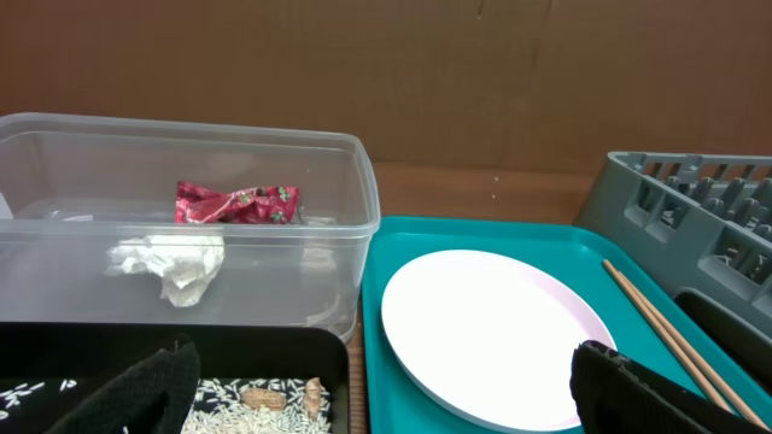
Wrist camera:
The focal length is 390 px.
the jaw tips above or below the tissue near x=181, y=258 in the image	Below.
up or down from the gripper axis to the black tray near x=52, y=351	Down.
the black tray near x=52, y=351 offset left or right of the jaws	Left 0.205 m.
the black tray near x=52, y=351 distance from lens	0.239 m.
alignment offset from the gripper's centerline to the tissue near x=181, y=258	Left 0.130 m, down 0.060 m.
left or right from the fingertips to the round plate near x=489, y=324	Right.
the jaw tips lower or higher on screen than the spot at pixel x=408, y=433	Higher.
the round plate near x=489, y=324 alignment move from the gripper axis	Right 0.087 m, down 0.155 m.
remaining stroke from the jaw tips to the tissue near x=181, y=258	0.140 m.
